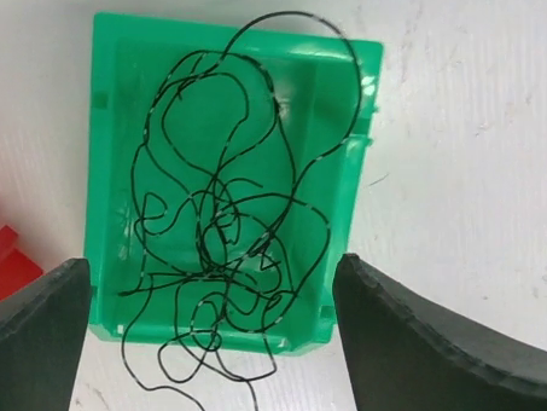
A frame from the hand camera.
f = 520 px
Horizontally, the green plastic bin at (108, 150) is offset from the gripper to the left.
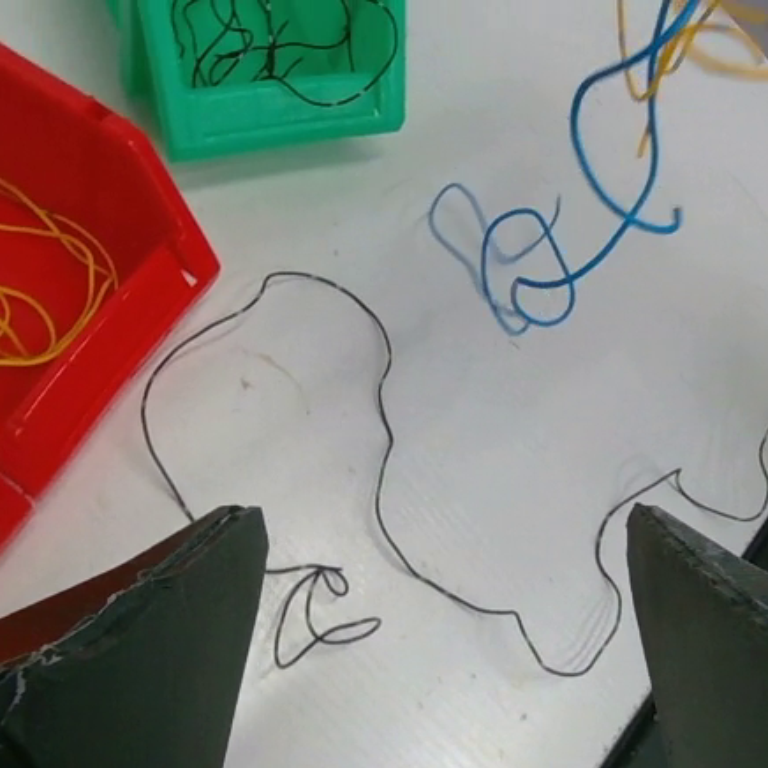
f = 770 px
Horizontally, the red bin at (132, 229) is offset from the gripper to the left.
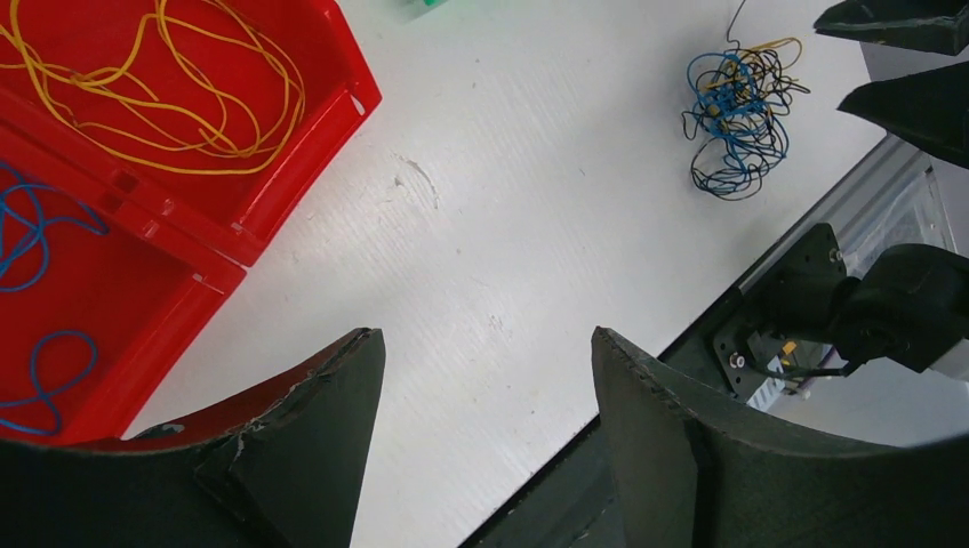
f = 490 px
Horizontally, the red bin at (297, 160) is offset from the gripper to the left.
